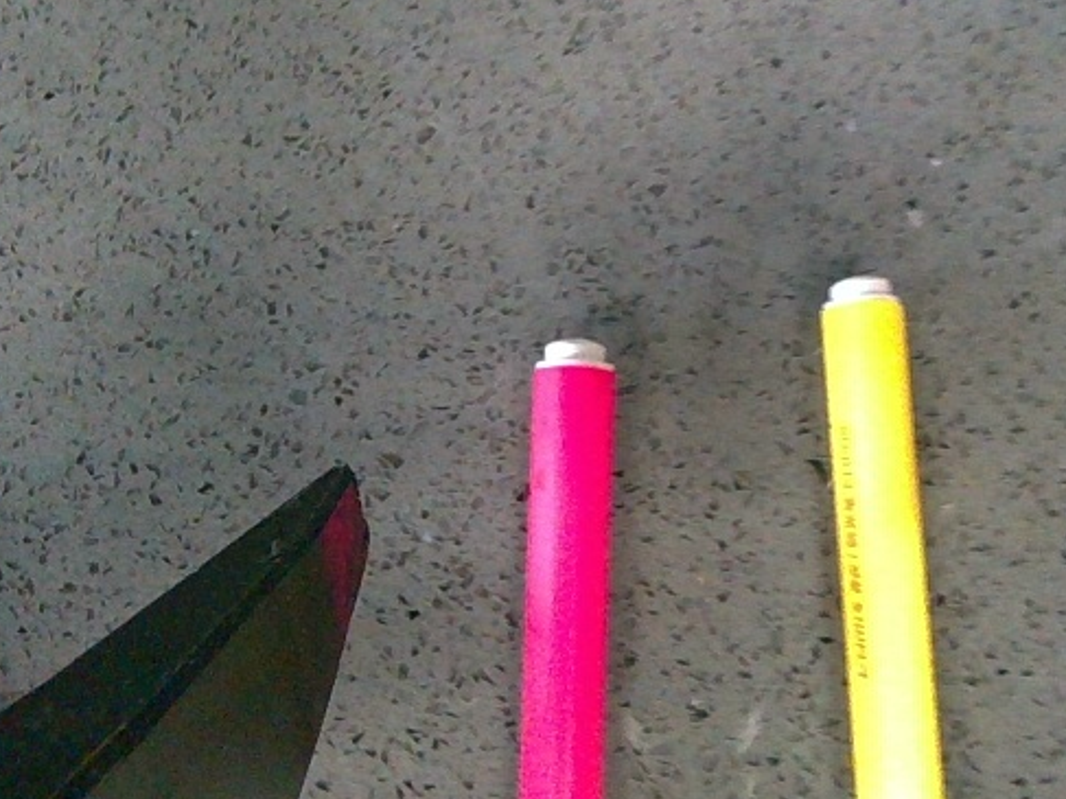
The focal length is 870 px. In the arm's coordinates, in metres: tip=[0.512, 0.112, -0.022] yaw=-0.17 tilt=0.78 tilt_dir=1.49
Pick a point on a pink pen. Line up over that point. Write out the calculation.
Pink pen: at (576, 384)
Going straight down, the gripper lands at: (700, 511)
Gap right in the picture ≈ -0.023 m
Gap up in the picture ≈ 0.022 m
Picture right, in the arm's axes = (cos(yaw), sin(yaw)) = (cos(-0.17), sin(-0.17)) = (0.986, -0.169)
Picture up, in the arm's axes = (-sin(yaw), cos(yaw)) = (0.169, 0.986)
Move = gap right · picture right + gap up · picture up = -0.023 · (0.986, -0.169) + 0.022 · (0.169, 0.986) = (-0.019, 0.026) m
Goal = tip + move = (0.512, 0.112) + (-0.019, 0.026) = (0.493, 0.138) m
Distance to move = √((-0.019)² + 0.026²) = 0.032 m
Lined up before the move (within 0.02 m)? 0.032 ≥ 0.02, so no
